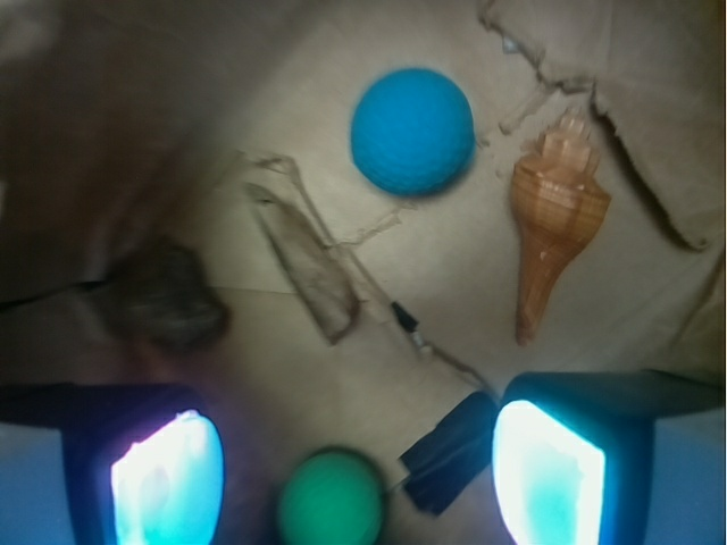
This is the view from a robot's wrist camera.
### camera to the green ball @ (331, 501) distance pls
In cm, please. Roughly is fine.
13 centimetres.

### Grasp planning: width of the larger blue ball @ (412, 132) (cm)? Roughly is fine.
4 centimetres.

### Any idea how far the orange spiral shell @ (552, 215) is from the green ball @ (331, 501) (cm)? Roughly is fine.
12 centimetres.

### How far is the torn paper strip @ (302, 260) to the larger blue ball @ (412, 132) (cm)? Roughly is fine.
5 centimetres.

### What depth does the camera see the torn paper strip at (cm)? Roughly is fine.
13 centimetres.

